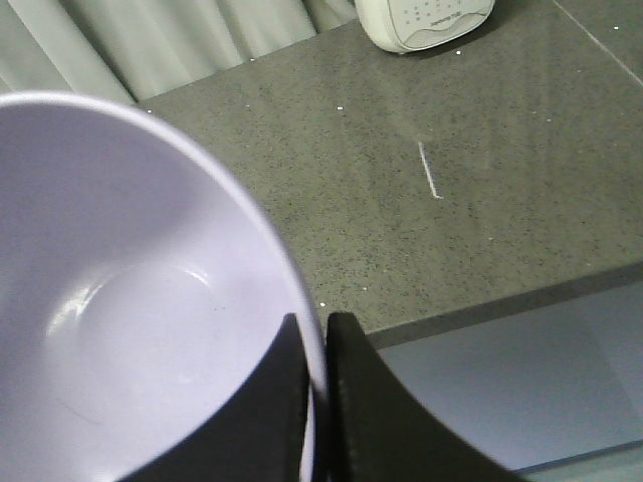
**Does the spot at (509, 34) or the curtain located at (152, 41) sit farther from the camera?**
curtain located at (152, 41)

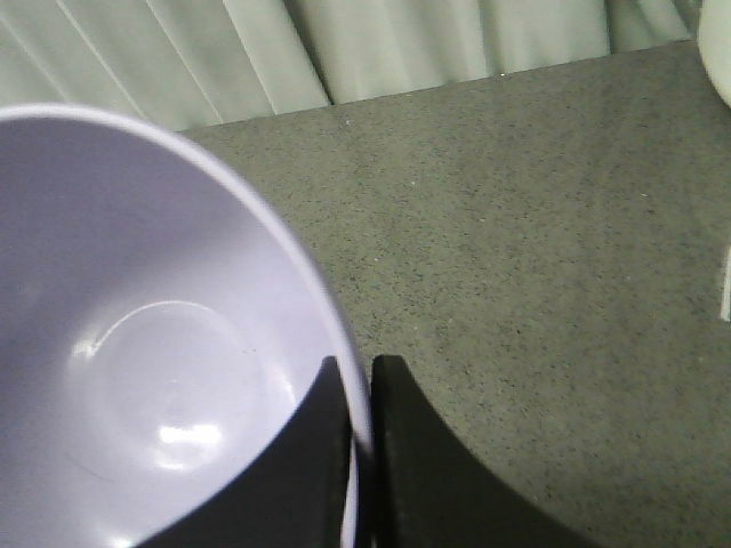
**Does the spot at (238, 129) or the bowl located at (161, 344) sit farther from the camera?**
spot at (238, 129)

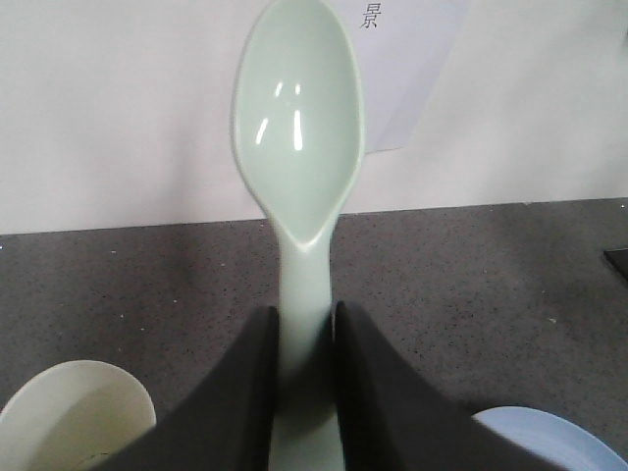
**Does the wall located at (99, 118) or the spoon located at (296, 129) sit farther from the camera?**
wall

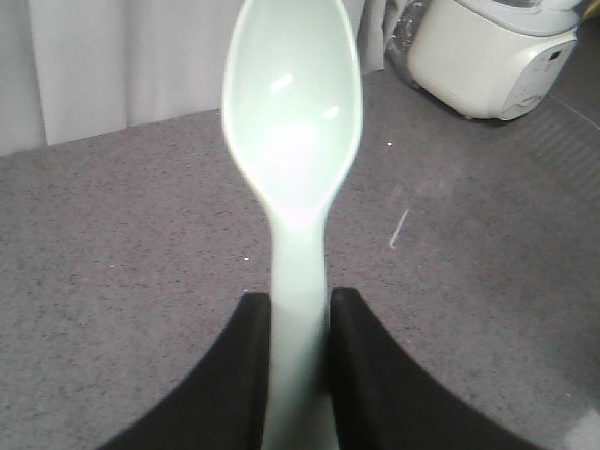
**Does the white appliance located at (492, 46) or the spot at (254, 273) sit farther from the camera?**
white appliance located at (492, 46)

